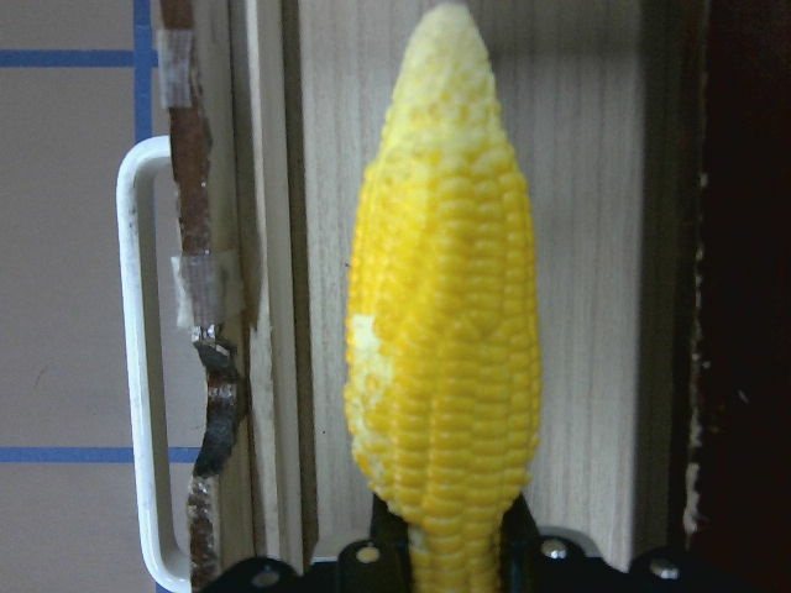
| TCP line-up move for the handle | 100 millimetres left and 100 millimetres up. |
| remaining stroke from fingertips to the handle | 48 millimetres. |
